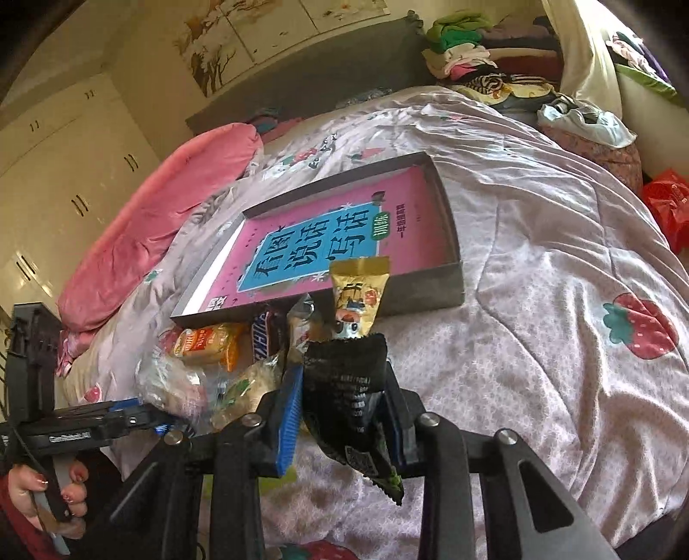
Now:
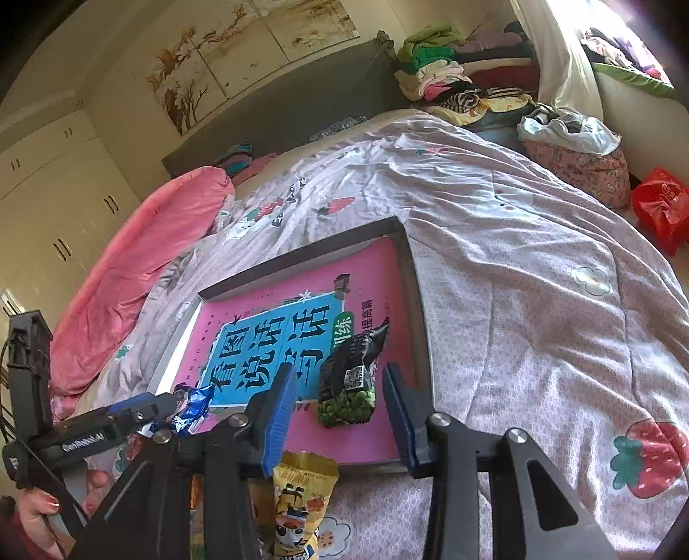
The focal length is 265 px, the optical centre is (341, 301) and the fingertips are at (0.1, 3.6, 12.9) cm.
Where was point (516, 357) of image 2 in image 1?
[517, 242]
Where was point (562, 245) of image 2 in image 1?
[552, 178]
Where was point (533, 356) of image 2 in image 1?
[530, 245]
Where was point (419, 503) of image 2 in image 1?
[450, 336]
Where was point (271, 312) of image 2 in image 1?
[316, 218]
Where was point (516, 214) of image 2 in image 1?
[519, 160]
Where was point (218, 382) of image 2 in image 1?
[265, 270]
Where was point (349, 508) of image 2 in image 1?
[389, 341]
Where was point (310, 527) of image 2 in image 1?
[364, 323]
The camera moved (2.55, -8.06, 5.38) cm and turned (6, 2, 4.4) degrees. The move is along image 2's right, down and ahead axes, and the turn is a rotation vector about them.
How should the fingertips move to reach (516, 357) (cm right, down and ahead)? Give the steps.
In image 1: (517, 242)
Lens distortion: too large to triangulate
Depth by eye ~ 14.6 cm
Right of the camera ~ 11.7 cm
Down from the camera ~ 3.8 cm
Offset = (right, down, depth) - fingertips = (11.7, 3.8, 14.6) - (0.1, 3.6, 12.9) = (11.6, 0.2, 1.7) cm
Between the fingers? no
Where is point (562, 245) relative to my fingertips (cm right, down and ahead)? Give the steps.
In image 1: (552, 178)
Lens distortion: too large to triangulate
Depth by eye ~ 16.1 cm
Right of the camera ~ 18.5 cm
Down from the camera ~ -4.7 cm
Offset = (right, down, depth) - fingertips = (18.5, -4.7, 16.1) - (0.1, 3.6, 12.9) = (18.4, -8.3, 3.2) cm
Between the fingers? no
